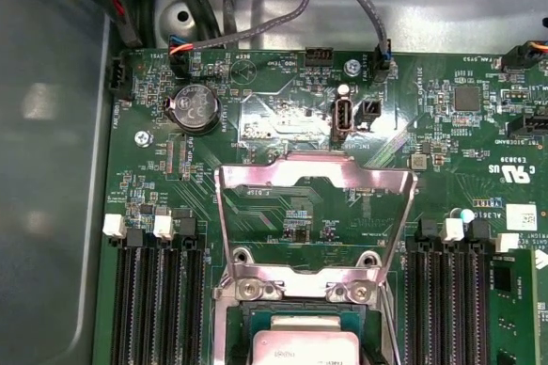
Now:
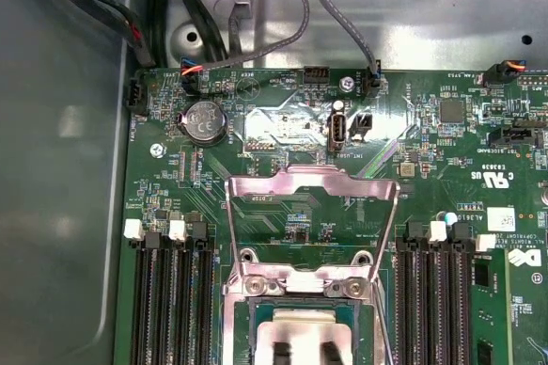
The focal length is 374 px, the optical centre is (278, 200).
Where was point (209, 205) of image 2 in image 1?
[199, 200]
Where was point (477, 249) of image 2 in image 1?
[498, 250]
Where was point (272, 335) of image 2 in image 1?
[270, 344]
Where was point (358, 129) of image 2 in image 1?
[365, 116]
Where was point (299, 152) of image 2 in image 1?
[299, 142]
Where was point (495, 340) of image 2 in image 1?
[519, 351]
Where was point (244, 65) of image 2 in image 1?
[240, 45]
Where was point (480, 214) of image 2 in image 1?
[499, 212]
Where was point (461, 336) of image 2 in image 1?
[477, 346]
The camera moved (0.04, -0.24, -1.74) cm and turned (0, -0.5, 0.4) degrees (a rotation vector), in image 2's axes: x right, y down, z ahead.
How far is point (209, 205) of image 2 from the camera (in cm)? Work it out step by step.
In image 1: (199, 200)
Lens distortion: small
With the camera's turn undone = (199, 200) rotated by (0, 0.5, -0.4) degrees = (202, 201)
Shift in x = 202 - 209 = -7 px, too small to triangulate
Depth by eye ~ 18.4 cm
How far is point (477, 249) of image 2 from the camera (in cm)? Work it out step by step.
In image 1: (498, 250)
Lens distortion: small
With the camera's turn undone = (498, 250) rotated by (0, 0.5, -0.4) degrees = (503, 249)
Shift in x = 503 - 477 = 26 px
Pixels from centre = 503 - 278 = 225 px
Depth = (focal length * move right - pixels from centre * move ahead) / shift = (374 * 0.04 - 225 * (-1.74)) / 26 = (14.96 - (-391.5)) / 26 = 406.46 / 26 = 15.6 cm
